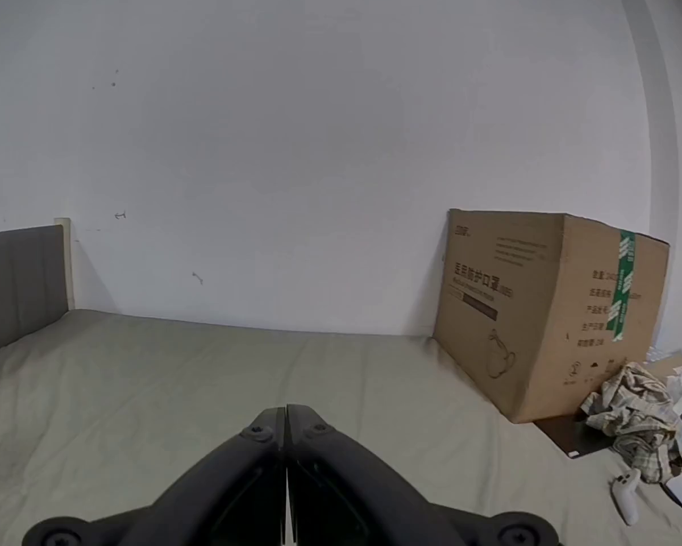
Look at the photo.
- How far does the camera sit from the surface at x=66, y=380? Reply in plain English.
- The surface at x=66, y=380 lies at roughly 55.8 cm from the camera.
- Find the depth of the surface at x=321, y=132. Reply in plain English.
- The distance between the lens and the surface at x=321, y=132 is 105.3 cm.
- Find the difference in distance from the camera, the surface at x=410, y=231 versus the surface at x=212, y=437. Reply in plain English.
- Along the optical axis, the surface at x=410, y=231 is offset behind the surface at x=212, y=437 by 63.9 cm.
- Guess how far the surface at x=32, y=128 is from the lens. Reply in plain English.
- The camera is separated from the surface at x=32, y=128 by 87.2 cm.
